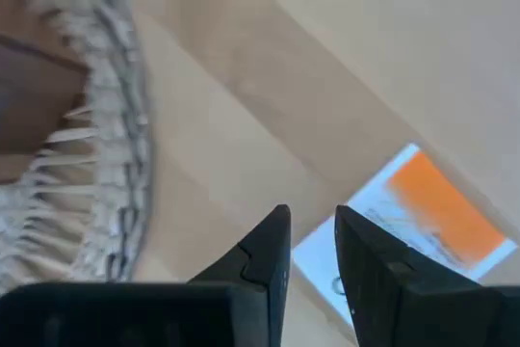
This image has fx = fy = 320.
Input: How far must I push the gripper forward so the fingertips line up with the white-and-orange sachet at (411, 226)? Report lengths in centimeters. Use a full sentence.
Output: The approach depth from the fingertips to the white-and-orange sachet at (411, 226) is about 3.4 cm.
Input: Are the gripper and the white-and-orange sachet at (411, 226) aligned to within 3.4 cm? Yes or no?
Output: No.
